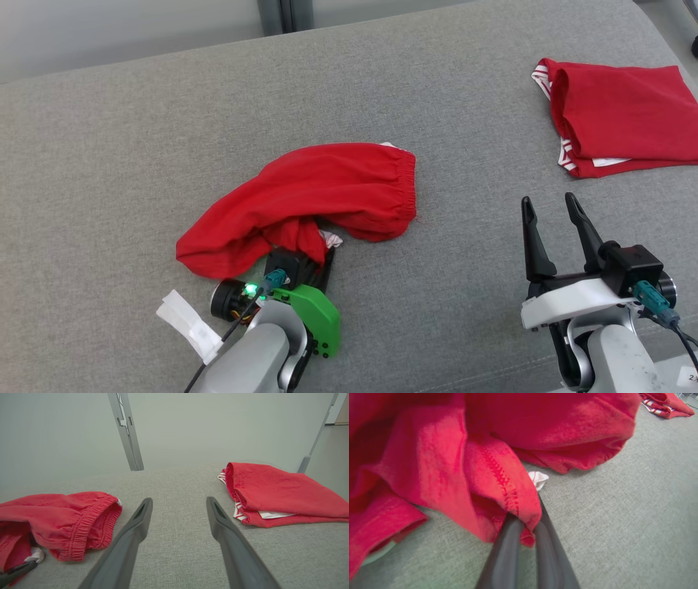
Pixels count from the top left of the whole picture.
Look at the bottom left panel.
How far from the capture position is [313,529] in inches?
7.98

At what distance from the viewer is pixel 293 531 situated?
0.20 meters

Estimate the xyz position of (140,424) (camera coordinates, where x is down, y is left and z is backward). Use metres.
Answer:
(-0.308, 0.154, -0.623)

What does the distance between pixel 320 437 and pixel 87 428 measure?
1204 mm

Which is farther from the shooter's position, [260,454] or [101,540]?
[260,454]

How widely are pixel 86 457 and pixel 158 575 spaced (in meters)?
0.73

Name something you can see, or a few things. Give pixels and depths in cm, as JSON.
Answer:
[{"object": "garment", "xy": [68, 520], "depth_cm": 16.8}]

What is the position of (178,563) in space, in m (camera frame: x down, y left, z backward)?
(0.095, -0.007, -0.177)

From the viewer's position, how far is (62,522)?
165 mm

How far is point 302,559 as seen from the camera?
0.17 meters

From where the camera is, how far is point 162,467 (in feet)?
2.44

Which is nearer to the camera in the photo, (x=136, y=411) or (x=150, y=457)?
(x=136, y=411)

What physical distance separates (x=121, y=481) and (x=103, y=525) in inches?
7.27

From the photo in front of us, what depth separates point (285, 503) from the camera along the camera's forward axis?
0.730 ft

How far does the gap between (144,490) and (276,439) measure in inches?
30.16

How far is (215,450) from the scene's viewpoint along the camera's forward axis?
711 mm

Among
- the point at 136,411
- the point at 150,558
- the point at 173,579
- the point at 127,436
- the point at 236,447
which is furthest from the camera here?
the point at 236,447

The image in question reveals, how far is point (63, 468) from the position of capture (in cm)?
71.1
